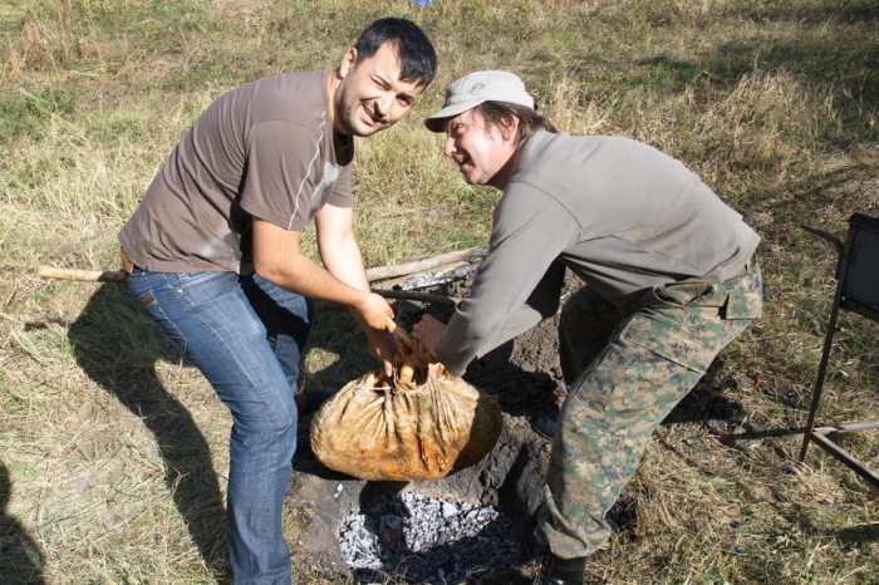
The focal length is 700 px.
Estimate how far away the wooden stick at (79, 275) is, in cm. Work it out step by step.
Edge pixels: (35, 271), (124, 278)
Physical size ≈ 38.2 cm
Size in pixels = √((124 − 35)² + (278 − 271)²) = 89 px
Distance = focal length × physical size ÷ size in pixels = 700 × 38.2 ÷ 89 = 300.4 cm
